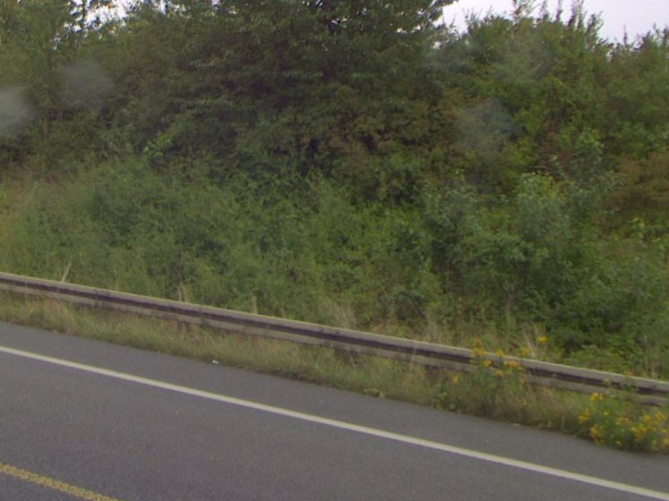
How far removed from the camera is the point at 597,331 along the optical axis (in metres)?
15.8

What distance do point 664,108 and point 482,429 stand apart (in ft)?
35.8

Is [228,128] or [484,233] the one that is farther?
[228,128]

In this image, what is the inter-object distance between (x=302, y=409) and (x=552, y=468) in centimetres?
253

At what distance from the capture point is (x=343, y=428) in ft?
29.4

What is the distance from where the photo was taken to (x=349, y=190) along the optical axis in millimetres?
20010

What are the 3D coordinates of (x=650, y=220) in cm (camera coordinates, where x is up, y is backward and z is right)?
(56, -1887, 596)

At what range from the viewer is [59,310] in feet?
48.0

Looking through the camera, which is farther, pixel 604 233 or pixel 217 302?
pixel 604 233

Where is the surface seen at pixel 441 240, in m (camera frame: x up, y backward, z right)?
(0.18, -17.19, 1.90)

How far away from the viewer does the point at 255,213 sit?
64.7 feet

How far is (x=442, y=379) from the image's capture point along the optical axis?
12.3 metres

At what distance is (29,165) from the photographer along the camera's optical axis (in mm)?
24798

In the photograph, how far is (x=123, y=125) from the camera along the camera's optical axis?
83.9ft

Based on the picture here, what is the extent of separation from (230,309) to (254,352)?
320 cm

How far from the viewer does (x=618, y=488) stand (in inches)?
327

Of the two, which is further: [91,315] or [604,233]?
[604,233]

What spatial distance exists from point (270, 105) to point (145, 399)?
1336 cm

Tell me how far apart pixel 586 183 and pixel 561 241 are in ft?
11.2

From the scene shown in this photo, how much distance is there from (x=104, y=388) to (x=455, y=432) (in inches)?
151

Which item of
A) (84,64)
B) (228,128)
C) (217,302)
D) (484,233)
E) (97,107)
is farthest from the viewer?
(97,107)

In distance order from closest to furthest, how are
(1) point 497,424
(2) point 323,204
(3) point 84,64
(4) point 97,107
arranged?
(1) point 497,424
(2) point 323,204
(3) point 84,64
(4) point 97,107

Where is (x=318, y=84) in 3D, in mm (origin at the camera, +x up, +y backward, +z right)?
(3808, -21450, -446)
